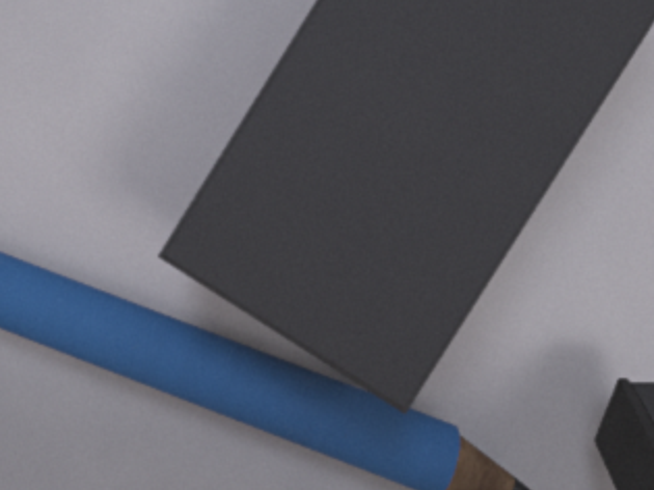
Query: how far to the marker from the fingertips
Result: 0.008 meters away.
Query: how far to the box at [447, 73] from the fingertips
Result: 0.057 meters away.
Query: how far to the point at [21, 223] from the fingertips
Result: 0.046 meters away.
